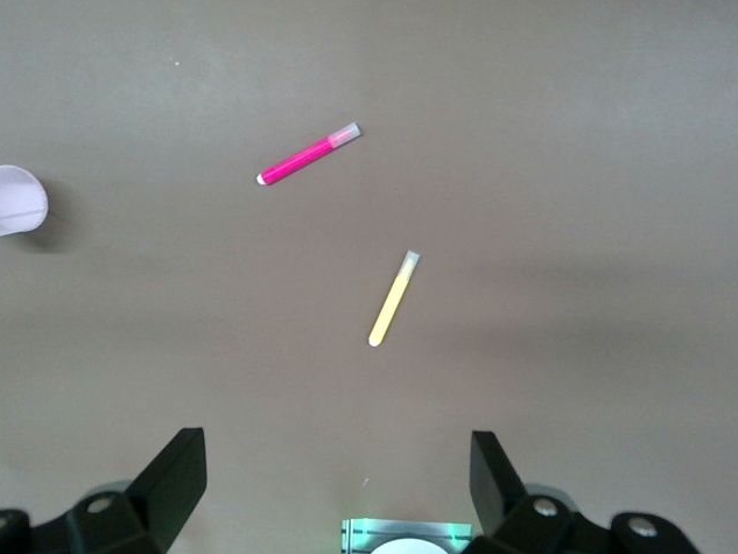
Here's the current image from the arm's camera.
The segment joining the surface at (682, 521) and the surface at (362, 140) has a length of 70.0 cm.
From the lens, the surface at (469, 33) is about 49.2 cm away.
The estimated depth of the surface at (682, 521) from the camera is 64.3 cm.
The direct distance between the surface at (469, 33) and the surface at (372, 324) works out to 35.9 cm.
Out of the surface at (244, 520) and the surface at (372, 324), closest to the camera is the surface at (372, 324).
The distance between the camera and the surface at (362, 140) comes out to 52.7 cm.
